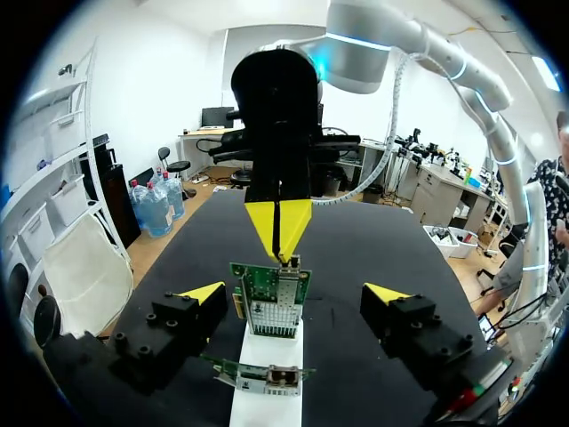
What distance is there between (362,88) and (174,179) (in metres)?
1.862

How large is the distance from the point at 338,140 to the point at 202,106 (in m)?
3.267

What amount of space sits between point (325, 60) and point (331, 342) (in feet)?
1.278

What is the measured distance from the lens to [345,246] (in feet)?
1.314

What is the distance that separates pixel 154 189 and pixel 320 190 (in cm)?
190.6

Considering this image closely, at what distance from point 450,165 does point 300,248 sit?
307.1cm

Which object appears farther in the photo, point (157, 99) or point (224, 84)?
point (224, 84)

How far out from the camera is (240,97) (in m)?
0.126

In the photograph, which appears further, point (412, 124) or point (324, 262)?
point (412, 124)

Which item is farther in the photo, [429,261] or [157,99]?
[157,99]

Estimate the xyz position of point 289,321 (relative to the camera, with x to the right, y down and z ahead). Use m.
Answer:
(-0.004, 0.112, 0.179)

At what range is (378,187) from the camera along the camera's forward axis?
2.338 metres

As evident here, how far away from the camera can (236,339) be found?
8.25 inches

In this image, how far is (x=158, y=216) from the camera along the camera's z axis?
1.372 meters

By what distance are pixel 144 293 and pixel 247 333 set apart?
20.3 centimetres

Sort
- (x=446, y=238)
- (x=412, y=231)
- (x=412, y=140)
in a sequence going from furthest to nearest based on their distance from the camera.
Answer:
(x=412, y=140), (x=446, y=238), (x=412, y=231)

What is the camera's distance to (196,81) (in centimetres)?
204.7

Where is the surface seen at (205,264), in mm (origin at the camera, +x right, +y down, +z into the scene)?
(-165, 89, 319)

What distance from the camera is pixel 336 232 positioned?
0.444 metres

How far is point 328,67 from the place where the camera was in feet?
0.622

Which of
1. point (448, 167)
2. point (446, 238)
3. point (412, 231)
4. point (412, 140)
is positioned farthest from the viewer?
point (448, 167)

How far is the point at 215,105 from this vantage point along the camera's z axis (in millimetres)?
2527

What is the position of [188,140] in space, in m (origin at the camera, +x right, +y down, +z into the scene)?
(-1.599, -1.187, 2.376)
